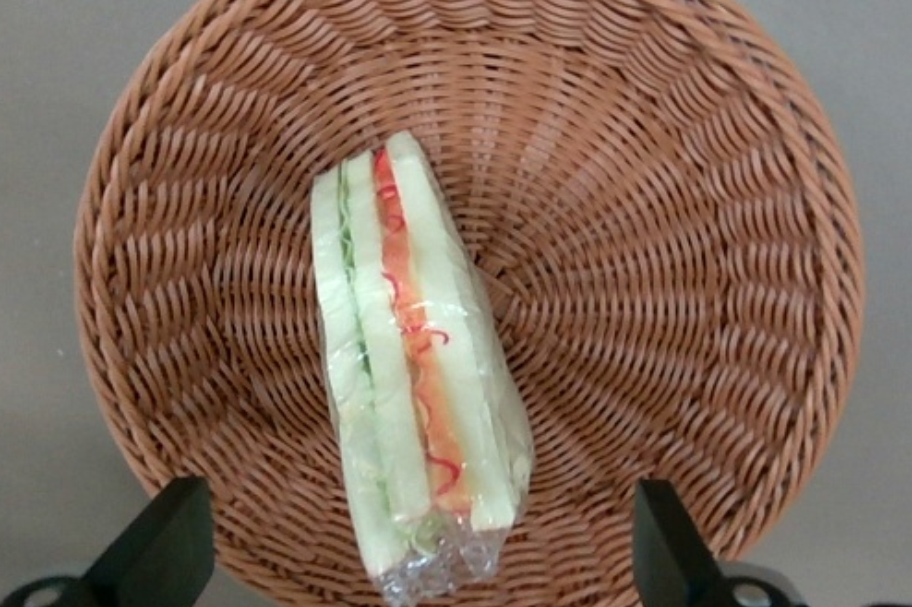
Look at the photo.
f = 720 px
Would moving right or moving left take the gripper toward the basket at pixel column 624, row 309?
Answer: right
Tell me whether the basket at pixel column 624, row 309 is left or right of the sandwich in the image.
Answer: right
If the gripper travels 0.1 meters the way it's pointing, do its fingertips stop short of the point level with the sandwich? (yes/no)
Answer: no
